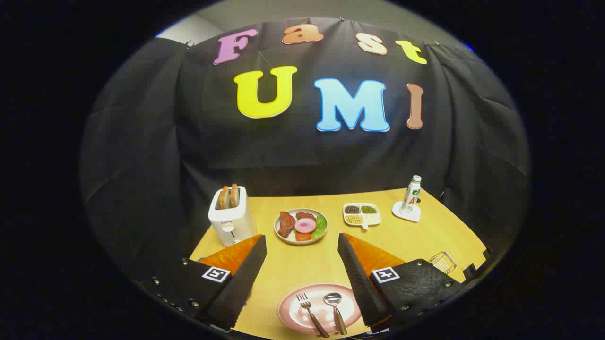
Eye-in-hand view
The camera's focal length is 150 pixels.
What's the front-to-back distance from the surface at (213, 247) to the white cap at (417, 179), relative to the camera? Estimated 4.5 in.
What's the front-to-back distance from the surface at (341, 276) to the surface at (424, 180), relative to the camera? Estimated 19.1 in.
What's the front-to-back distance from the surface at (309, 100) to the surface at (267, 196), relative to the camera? Estimated 6.7 in.
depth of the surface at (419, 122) It's about 25.2 in away.
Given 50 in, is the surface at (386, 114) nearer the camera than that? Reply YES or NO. YES
